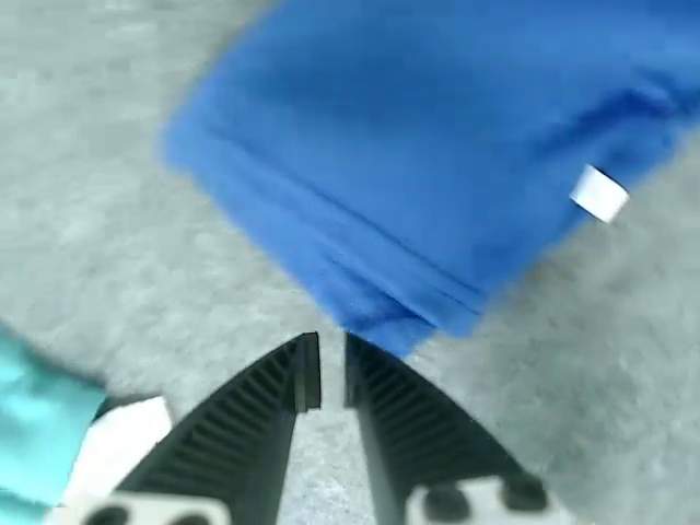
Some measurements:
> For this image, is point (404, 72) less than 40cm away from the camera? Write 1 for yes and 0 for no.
1
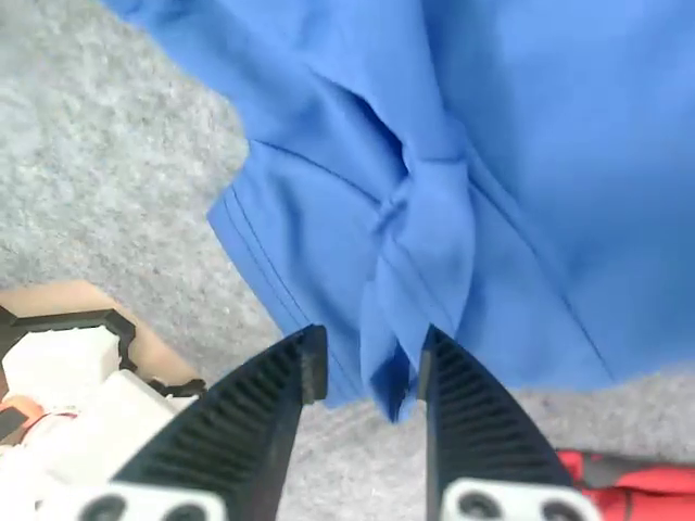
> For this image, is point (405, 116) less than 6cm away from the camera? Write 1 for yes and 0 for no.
0
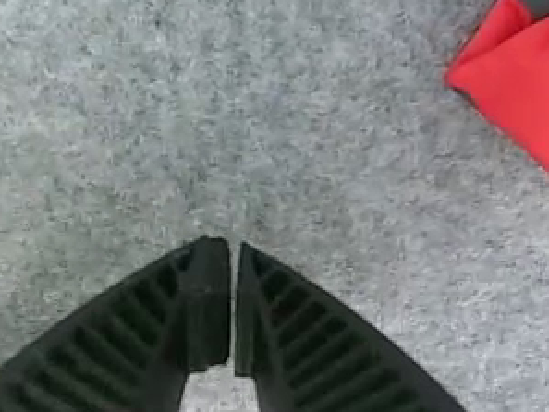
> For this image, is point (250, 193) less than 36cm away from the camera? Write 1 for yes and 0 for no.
1
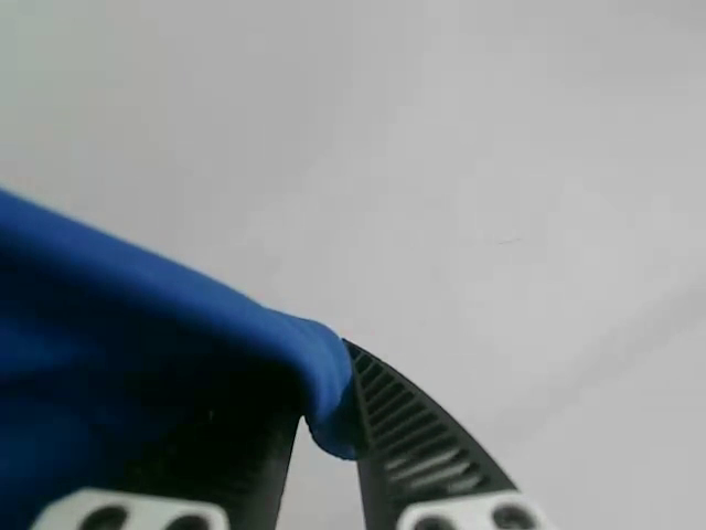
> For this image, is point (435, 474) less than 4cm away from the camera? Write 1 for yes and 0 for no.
0
